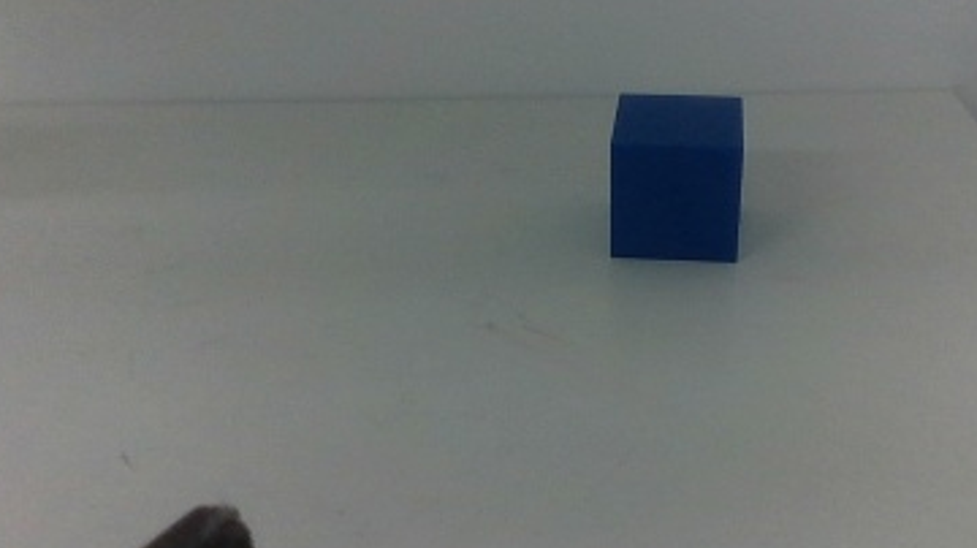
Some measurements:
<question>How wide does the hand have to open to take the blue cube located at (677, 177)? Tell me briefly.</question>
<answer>A gripper closing on the blue cube located at (677, 177) needs an opening of about 4.9cm.</answer>
